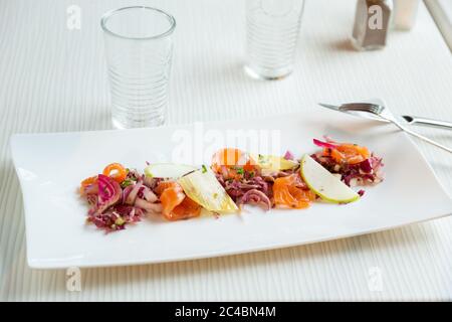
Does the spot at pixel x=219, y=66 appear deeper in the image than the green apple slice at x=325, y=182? yes
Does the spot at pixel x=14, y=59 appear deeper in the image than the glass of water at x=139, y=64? yes
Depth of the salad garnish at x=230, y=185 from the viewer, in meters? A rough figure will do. approximately 0.91 m
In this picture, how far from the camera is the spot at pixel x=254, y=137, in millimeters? approximately 989 mm
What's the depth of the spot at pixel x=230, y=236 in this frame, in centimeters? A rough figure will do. approximately 87 cm
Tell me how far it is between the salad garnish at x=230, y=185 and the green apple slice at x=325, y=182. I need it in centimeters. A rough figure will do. approximately 9 cm
